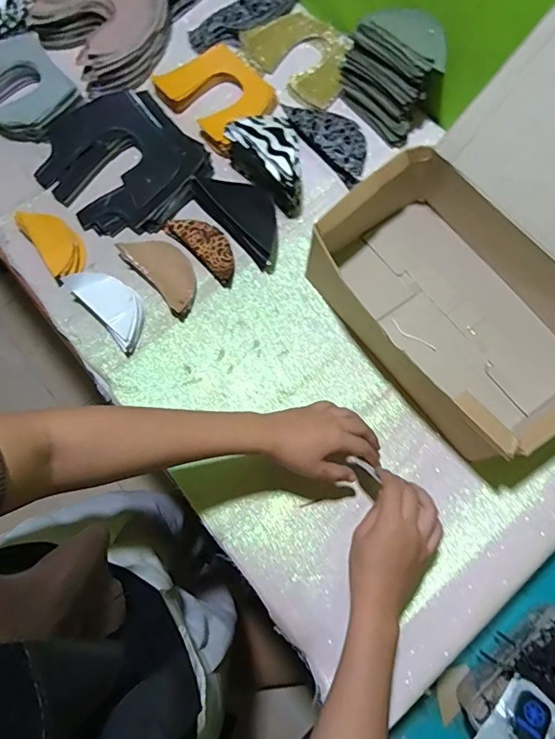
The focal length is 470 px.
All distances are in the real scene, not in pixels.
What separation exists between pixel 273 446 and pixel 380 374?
7.93 inches

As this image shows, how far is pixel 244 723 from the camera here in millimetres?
1060

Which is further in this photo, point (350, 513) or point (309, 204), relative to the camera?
point (309, 204)

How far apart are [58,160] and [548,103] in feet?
1.994

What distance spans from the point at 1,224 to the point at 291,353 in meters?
0.431

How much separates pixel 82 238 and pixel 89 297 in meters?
0.105

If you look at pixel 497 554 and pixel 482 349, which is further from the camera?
pixel 482 349

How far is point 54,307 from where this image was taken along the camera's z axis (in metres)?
0.596

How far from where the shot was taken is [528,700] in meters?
0.538

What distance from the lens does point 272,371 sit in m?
0.587

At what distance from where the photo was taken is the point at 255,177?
641 mm

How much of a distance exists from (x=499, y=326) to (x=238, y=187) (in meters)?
0.390

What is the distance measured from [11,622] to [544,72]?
0.642 meters

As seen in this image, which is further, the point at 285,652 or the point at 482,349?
the point at 285,652

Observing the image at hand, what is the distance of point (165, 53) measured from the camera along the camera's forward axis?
704mm

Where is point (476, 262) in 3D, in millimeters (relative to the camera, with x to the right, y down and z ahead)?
(268, -144, 628)

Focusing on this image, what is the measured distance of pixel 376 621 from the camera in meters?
0.400

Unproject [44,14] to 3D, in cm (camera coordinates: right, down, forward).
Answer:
(-33.5, -51.1, 67.3)

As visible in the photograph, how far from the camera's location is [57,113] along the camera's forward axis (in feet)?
2.146

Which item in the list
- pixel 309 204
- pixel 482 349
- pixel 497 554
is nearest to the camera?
pixel 497 554

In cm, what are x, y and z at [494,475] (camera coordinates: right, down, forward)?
(25.4, 12.5, 54.8)

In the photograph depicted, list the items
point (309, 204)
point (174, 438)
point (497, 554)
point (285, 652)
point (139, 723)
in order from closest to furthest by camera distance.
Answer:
point (139, 723) < point (174, 438) < point (497, 554) < point (309, 204) < point (285, 652)

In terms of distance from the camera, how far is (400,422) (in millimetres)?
572
